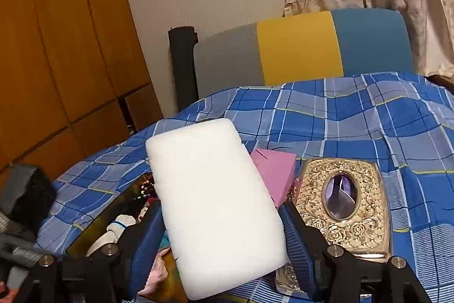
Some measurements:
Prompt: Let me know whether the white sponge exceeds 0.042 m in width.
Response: yes

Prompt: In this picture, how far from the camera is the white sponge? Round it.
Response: around 0.11 m

